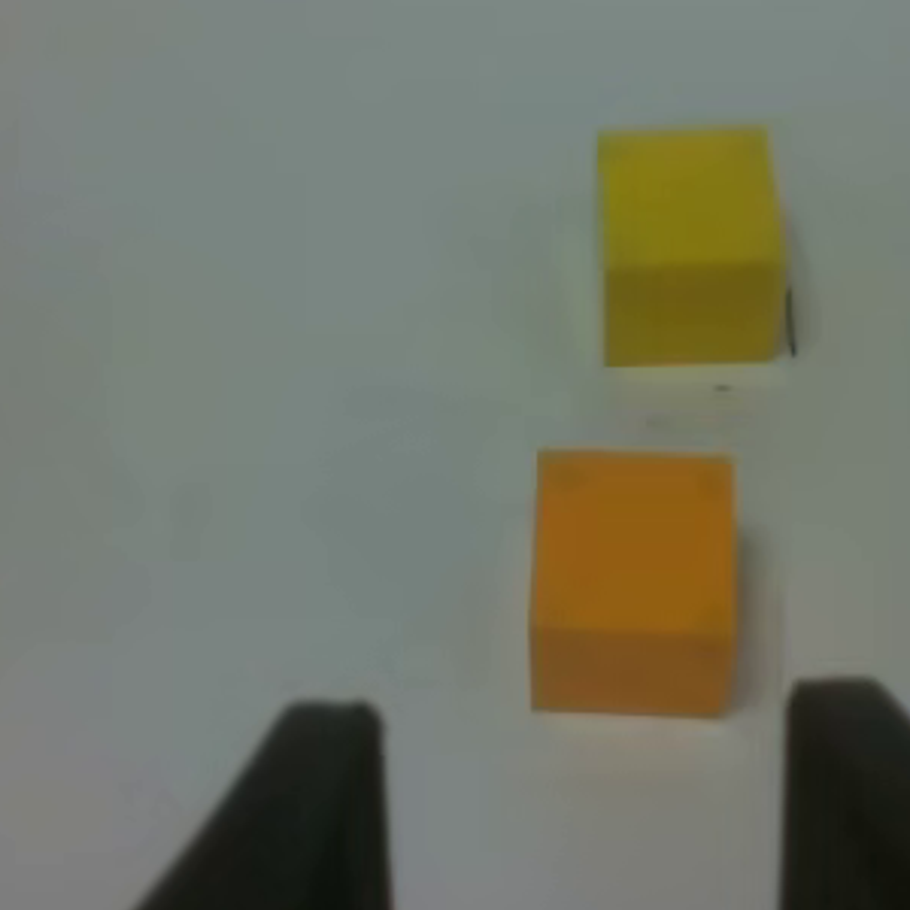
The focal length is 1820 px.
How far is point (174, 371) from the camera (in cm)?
43.6
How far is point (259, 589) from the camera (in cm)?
40.0
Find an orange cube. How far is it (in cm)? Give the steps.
Location: (638, 574)
Endpoints: (629, 715), (640, 454)
Size in pixels = sqrt((640 - 629)^2 + (715 - 454)^2) = 261 px
Real size ≈ 5.4 cm
Depth = focal length * real size / size in pixels = 1820 * 5.4 / 261 = 37.7 cm
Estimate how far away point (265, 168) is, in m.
0.475
